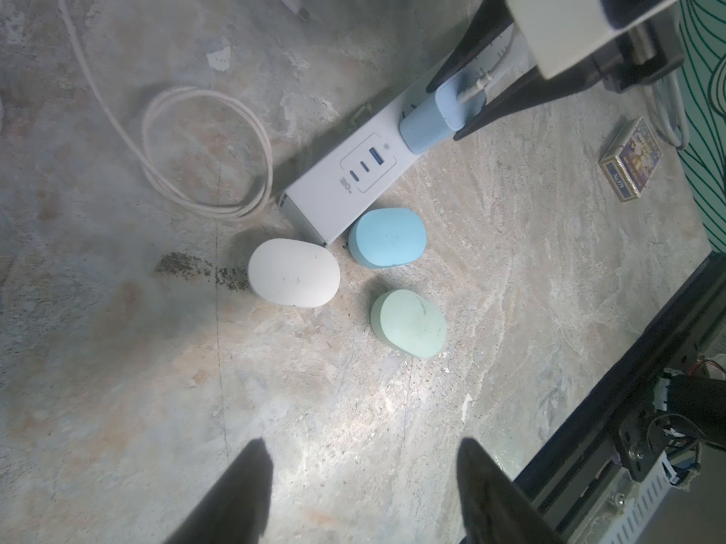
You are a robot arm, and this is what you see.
Along the camera's viewing axis, the pale-blue charger located at x=431, y=118 is 7.9 in out.
In this image, the depth of the spot at pixel x=653, y=295 is roughly 15.4 in.
The depth of the spot at pixel x=384, y=74 is 10.5 in.
In this image, the depth of the spot at pixel x=535, y=332 is roughly 12.1 in.
